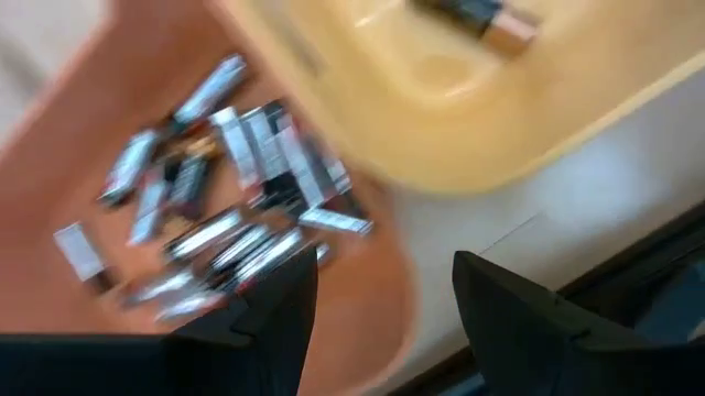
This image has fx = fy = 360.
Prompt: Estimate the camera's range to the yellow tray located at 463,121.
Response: About 13.8 centimetres.

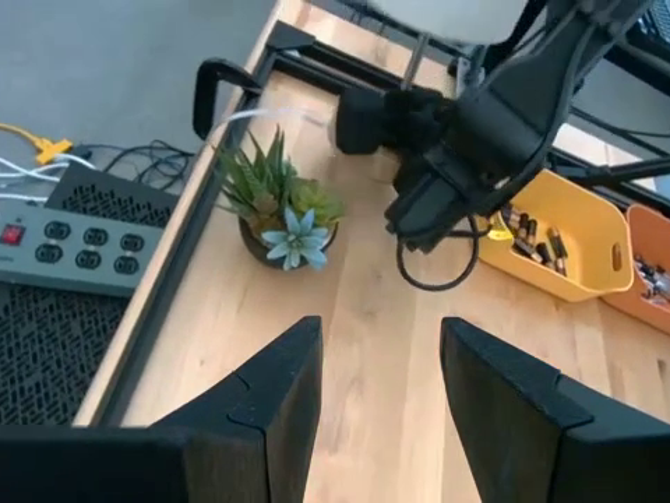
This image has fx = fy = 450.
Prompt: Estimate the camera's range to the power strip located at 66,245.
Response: About 66.0 centimetres.

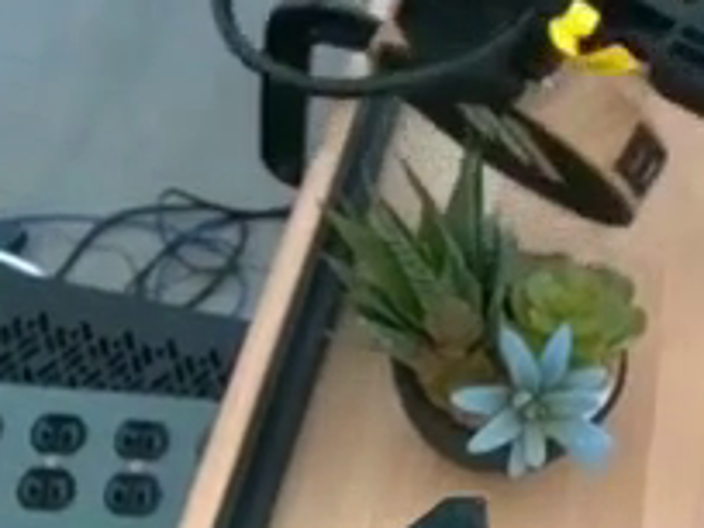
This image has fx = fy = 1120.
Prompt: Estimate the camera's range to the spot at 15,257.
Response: About 147.2 centimetres.

